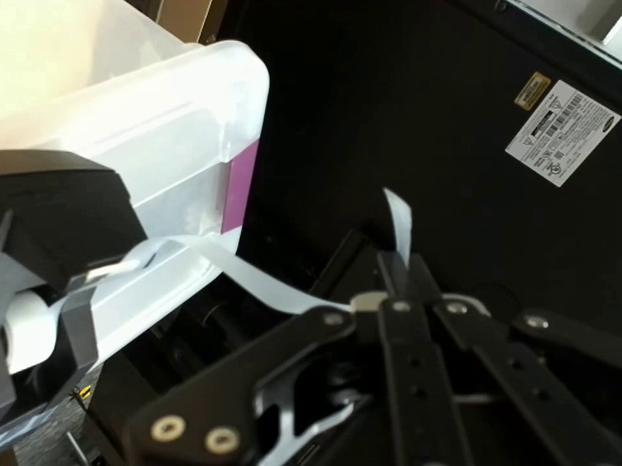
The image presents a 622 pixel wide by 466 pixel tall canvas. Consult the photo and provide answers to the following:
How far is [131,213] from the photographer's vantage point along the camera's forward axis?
0.204 meters

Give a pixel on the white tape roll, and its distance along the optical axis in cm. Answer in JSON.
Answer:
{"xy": [29, 326], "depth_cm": 21.1}

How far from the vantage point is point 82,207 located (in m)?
0.189

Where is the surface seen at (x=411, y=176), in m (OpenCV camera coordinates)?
(0.130, -0.074, 0.617)

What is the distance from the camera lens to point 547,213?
0.541 meters

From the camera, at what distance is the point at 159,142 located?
0.275 meters

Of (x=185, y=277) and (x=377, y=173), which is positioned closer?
(x=185, y=277)

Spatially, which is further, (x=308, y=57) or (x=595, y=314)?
(x=308, y=57)

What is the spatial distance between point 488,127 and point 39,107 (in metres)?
0.474

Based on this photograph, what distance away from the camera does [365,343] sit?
121 millimetres

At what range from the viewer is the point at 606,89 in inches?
18.72

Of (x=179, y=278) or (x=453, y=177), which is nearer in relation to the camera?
(x=179, y=278)

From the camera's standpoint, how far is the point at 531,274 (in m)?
0.570

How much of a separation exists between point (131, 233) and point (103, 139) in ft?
0.233

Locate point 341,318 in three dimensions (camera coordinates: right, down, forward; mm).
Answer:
(8, 21, 119)

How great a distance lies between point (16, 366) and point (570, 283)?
548 millimetres

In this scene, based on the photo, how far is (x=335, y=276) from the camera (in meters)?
0.714

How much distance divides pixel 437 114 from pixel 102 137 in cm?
43.6
